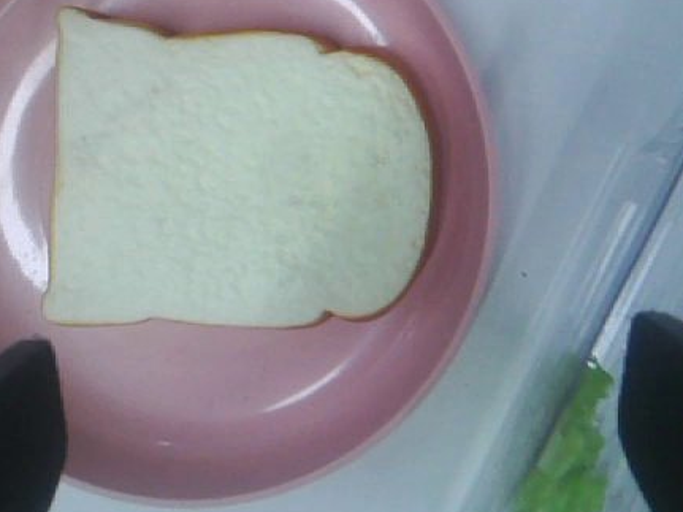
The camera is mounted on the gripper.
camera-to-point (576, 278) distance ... 29.3 centimeters
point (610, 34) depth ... 27.8 centimeters
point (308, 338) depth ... 29.3 centimeters
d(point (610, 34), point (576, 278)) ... 8.8 centimeters
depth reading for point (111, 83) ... 25.7 centimeters
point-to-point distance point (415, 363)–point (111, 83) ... 13.9 centimeters
